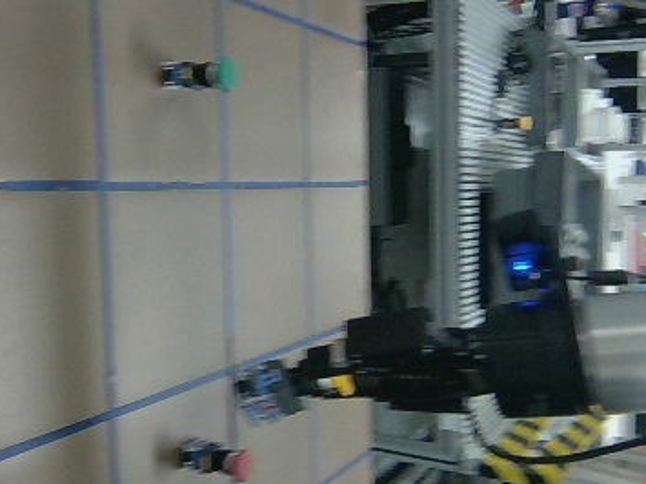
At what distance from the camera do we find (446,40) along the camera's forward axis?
205.3cm

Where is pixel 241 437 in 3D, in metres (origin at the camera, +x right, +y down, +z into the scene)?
(-0.109, 0.261, 1.116)

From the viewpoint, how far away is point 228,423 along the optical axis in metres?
1.09

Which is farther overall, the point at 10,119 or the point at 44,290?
the point at 44,290

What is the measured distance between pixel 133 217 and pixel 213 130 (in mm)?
192

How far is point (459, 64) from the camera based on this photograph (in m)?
2.05

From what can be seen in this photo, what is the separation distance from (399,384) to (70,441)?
1.332 feet

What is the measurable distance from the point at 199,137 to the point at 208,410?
1.114ft

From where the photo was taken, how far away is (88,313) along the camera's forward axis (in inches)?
32.80

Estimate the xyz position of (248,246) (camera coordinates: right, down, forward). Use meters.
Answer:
(-0.100, 0.006, 1.123)

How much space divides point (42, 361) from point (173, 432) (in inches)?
9.65

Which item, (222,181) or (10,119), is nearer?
(10,119)

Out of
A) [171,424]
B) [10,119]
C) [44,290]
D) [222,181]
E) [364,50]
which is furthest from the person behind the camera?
[364,50]

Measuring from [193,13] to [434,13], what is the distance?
1.19 m

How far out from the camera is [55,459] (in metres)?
0.80

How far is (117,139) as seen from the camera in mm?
865

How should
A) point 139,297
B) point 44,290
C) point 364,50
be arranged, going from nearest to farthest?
1. point 44,290
2. point 139,297
3. point 364,50

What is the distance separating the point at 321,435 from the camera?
134.4cm

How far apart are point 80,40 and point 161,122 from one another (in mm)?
151

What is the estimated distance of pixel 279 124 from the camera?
118.9cm

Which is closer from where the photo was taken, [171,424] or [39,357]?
[39,357]

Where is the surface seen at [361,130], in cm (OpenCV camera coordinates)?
(6.4, -19.1, 145.5)

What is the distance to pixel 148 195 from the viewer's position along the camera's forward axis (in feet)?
3.01
